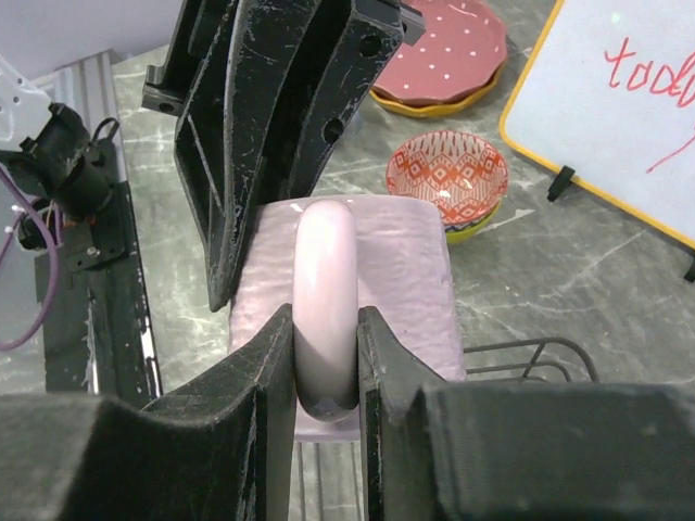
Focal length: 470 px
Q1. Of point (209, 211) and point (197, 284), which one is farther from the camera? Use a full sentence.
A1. Between point (209, 211) and point (197, 284), the one that lies farther from the camera is point (197, 284).

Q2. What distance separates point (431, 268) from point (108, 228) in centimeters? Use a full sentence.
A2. Measured point to point, point (431, 268) and point (108, 228) are 51.2 cm apart.

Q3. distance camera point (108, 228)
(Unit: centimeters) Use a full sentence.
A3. From the lens, point (108, 228) is about 57.1 cm away.

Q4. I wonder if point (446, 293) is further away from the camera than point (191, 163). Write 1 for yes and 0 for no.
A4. 0

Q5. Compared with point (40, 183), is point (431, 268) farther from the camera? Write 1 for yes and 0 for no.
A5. 0

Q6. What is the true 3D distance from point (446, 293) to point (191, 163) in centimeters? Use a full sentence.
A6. In the real scene, point (446, 293) and point (191, 163) are separated by 12.2 cm, point to point.

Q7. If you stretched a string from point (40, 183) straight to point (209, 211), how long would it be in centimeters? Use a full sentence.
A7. A string stretched from point (40, 183) to point (209, 211) would measure 40.5 cm.

